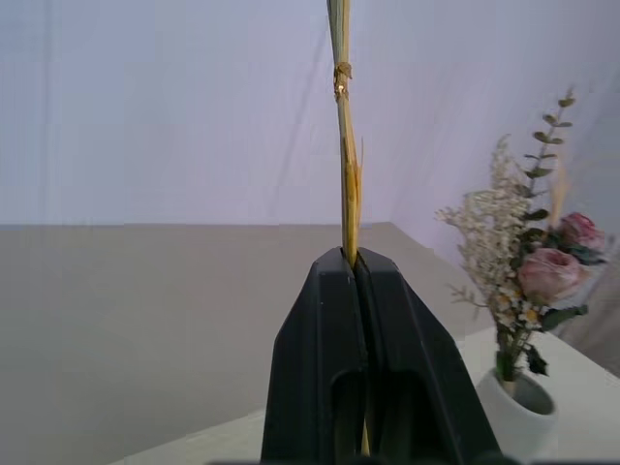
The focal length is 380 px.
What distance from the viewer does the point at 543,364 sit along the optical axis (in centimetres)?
25.8

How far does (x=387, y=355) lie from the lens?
0.062 meters

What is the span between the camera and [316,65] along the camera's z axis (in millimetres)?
653

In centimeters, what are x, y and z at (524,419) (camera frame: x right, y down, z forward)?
(16.5, 14.3, 28.9)

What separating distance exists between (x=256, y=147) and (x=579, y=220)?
20.04 inches

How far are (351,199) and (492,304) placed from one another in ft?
0.850

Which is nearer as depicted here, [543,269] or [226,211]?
[543,269]

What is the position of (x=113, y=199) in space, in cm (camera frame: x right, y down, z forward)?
(-29.4, -5.4, 56.2)

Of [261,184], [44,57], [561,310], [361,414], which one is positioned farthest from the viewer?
[261,184]

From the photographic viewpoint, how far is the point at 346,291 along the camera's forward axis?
0.242 ft

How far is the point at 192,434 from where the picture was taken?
1.094 feet

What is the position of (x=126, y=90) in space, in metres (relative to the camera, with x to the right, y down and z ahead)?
(-0.246, -0.194, 0.501)

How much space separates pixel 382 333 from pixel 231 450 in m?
0.329

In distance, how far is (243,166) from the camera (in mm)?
672

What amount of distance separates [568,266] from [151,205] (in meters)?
0.557

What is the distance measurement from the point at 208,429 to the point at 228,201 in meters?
0.425

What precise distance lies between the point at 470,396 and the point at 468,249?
0.266 metres

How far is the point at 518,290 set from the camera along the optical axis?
28.1cm

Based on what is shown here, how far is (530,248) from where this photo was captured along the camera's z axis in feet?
0.924

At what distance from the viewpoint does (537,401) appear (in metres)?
0.314

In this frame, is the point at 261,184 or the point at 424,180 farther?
the point at 424,180

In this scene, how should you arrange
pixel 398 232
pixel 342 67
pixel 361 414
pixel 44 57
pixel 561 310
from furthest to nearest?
1. pixel 398 232
2. pixel 44 57
3. pixel 561 310
4. pixel 342 67
5. pixel 361 414

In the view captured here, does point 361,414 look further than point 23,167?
No
